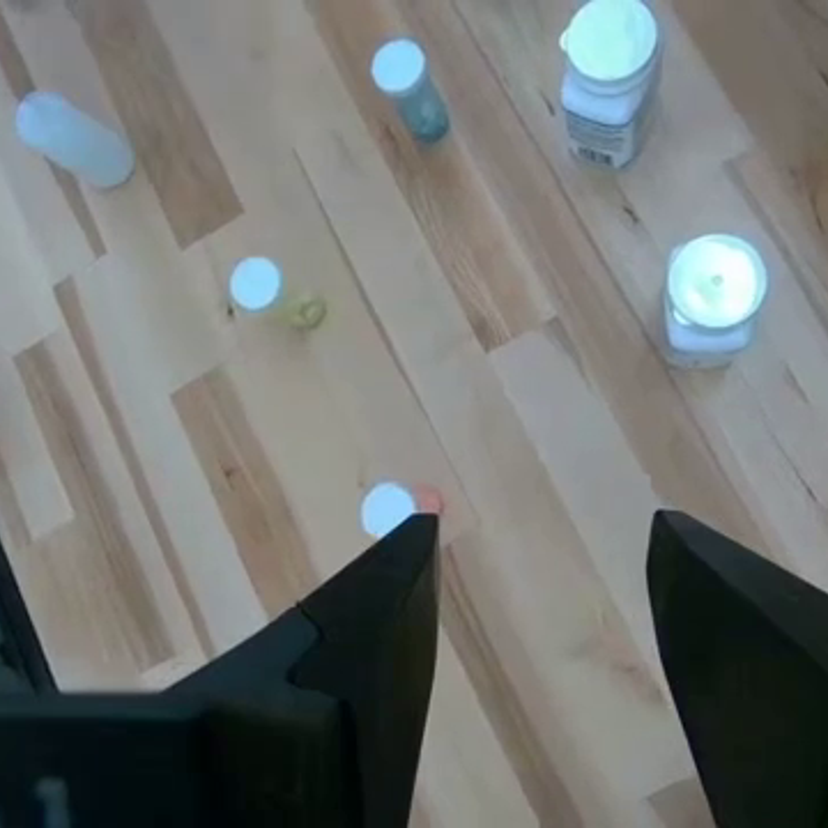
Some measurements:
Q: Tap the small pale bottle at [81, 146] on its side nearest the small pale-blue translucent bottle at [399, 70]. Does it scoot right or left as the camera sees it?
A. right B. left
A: B
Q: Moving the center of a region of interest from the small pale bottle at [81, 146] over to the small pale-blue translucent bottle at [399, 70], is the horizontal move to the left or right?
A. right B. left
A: A
